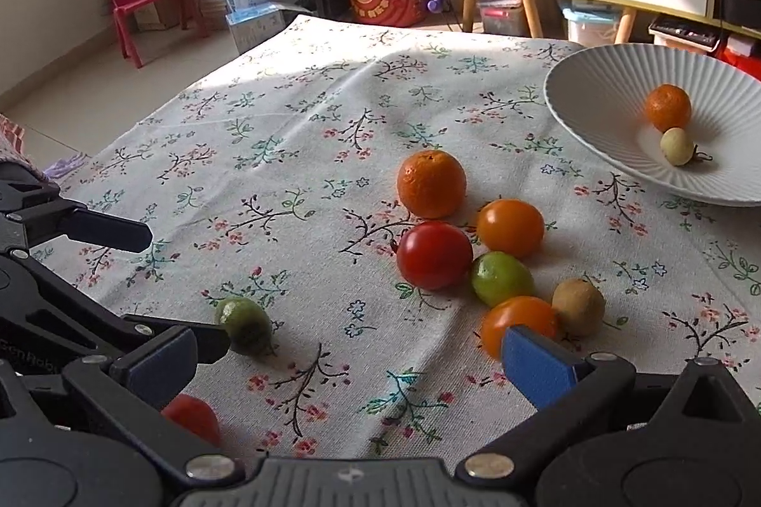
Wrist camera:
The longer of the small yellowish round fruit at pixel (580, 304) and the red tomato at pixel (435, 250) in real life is the red tomato.
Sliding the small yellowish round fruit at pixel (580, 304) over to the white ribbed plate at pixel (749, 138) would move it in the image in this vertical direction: up.
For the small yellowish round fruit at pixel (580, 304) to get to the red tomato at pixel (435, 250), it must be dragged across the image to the left.
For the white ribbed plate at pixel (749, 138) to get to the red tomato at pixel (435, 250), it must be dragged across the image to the left.
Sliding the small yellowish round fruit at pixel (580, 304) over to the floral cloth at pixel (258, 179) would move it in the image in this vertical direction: up.
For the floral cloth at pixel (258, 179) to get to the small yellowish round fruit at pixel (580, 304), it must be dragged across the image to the right.
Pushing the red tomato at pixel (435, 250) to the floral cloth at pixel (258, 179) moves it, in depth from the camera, farther
